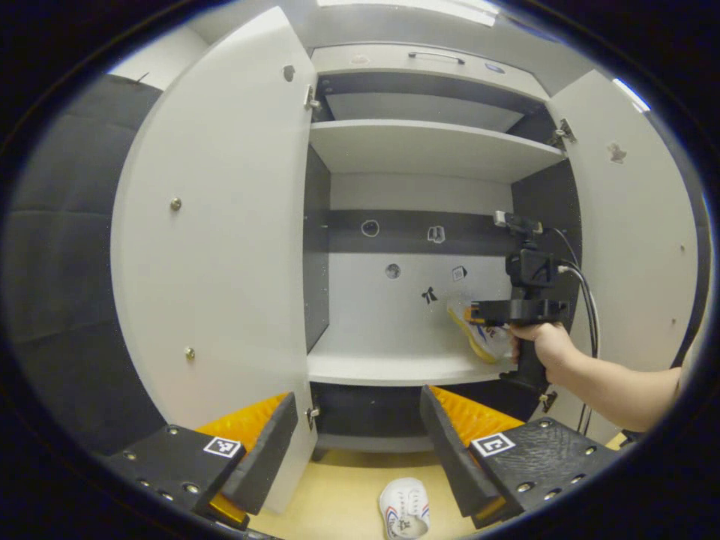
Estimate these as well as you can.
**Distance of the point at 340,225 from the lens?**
About 53 centimetres.

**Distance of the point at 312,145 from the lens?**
About 39 centimetres.

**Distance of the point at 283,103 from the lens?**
About 20 centimetres.

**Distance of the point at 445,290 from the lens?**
About 53 centimetres.

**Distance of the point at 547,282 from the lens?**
About 24 centimetres.

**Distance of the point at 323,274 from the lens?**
About 50 centimetres.

